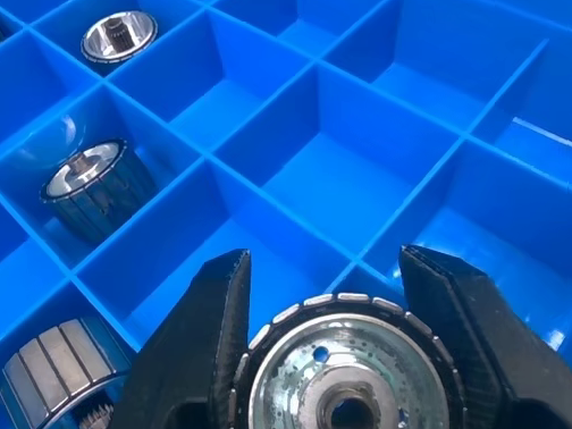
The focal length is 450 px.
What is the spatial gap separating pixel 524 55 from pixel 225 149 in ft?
0.353

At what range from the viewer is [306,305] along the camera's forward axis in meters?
0.079

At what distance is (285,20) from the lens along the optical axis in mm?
211

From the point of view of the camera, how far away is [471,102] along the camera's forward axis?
17.7 centimetres

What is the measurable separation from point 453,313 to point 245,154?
0.095 m

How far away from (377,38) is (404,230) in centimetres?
8.4

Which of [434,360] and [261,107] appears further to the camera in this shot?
[261,107]

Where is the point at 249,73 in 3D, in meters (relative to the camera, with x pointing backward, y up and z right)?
(-0.186, 0.059, -0.015)

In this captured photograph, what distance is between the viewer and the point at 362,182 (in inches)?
6.40

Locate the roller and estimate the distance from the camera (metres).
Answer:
(345,406), 0.073 metres

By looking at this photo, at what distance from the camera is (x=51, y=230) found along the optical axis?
16.5cm

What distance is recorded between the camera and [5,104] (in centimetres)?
18.9

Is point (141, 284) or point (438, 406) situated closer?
point (438, 406)

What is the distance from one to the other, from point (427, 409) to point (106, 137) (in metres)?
0.150

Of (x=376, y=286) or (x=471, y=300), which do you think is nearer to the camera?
(x=471, y=300)

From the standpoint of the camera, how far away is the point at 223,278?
8.7cm

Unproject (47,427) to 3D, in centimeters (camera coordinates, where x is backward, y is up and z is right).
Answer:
(-10.6, -5.3, -5.9)

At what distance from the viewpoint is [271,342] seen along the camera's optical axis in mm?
76
